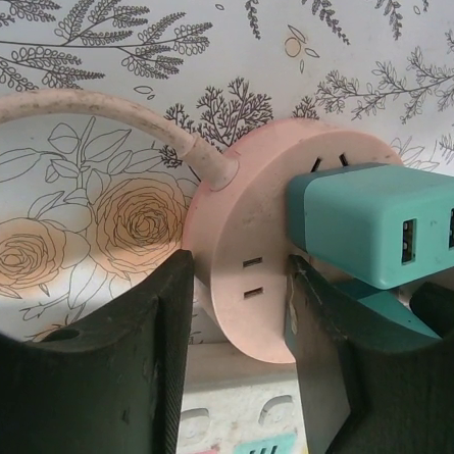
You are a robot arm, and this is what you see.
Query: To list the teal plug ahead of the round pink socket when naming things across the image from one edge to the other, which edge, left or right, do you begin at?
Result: right
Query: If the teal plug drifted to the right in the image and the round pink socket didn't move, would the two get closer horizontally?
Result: no
